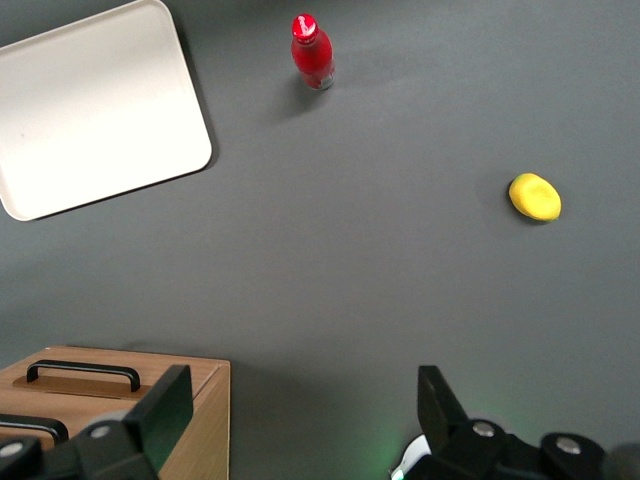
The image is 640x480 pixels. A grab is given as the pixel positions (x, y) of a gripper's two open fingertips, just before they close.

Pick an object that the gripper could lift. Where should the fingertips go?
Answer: [[526, 223], [531, 166]]

